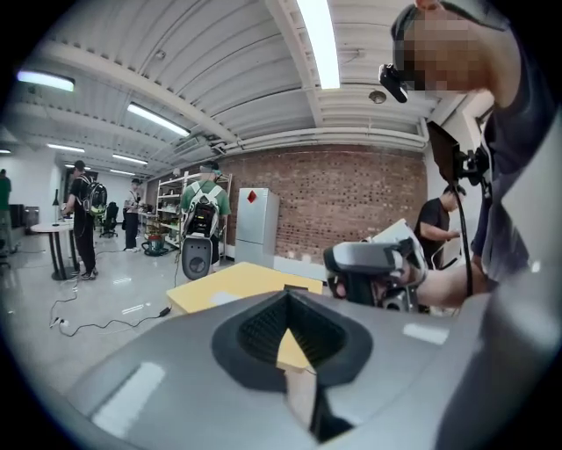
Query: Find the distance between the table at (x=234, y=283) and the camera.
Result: Approx. 64.9 centimetres.
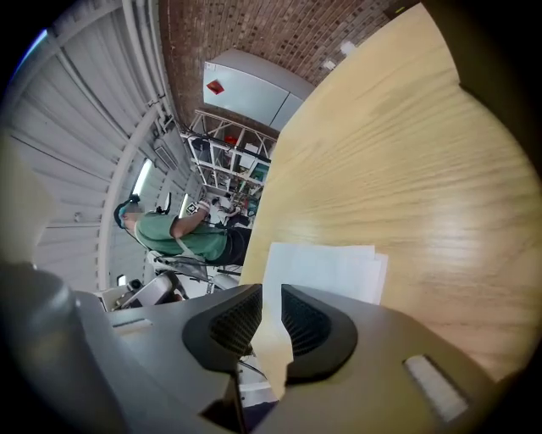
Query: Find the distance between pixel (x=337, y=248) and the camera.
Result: Approx. 10.7 centimetres.
